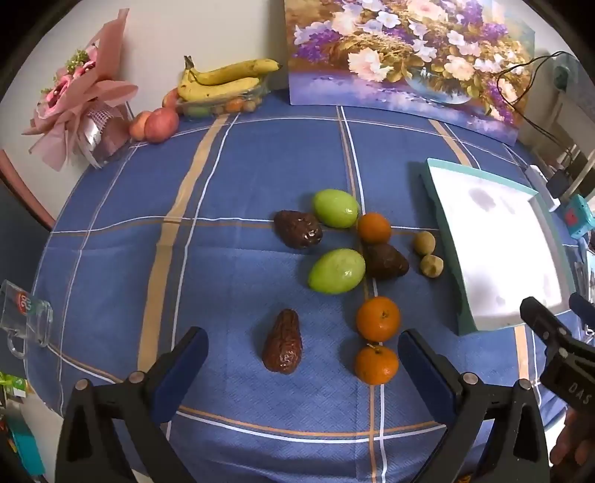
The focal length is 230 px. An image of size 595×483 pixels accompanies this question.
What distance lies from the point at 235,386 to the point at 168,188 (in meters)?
0.277

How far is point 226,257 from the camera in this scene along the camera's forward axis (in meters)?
0.230

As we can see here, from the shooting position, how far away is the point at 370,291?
8.30 inches

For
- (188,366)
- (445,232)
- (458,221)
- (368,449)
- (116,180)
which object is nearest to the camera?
(188,366)

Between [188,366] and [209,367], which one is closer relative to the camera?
[188,366]

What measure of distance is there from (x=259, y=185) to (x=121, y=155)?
0.377 meters

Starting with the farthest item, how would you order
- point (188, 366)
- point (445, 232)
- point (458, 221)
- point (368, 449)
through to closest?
point (458, 221)
point (445, 232)
point (368, 449)
point (188, 366)

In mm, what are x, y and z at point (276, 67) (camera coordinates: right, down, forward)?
(-45, -360, 309)

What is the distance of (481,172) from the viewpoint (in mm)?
252

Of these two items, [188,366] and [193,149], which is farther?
[193,149]

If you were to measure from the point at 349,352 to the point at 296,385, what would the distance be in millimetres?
54

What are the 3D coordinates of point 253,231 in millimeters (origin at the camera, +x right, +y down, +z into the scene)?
(-51, -32, 243)

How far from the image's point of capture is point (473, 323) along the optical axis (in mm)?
161

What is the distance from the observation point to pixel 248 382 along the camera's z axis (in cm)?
17.7

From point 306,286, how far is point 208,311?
9.8cm

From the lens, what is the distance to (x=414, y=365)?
0.269ft

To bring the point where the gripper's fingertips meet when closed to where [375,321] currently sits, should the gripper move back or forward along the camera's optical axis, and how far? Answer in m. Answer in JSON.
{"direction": "forward", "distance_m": 0.040}

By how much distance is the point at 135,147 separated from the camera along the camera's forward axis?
1.168 ft

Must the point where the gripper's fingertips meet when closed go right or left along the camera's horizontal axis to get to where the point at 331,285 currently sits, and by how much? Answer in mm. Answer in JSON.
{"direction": "right", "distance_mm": 25}

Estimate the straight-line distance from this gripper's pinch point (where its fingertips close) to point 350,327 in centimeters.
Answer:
8.4

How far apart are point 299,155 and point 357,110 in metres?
0.192

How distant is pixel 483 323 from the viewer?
186 mm

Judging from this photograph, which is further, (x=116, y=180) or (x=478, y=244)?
(x=116, y=180)

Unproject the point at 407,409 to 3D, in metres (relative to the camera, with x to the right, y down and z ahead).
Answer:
(0.096, 0.134, 0.159)

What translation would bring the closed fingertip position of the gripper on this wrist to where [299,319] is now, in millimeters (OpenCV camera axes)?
(-1, 18, 71)

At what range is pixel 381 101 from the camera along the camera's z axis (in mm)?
350

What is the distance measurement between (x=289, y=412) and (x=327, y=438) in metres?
0.041
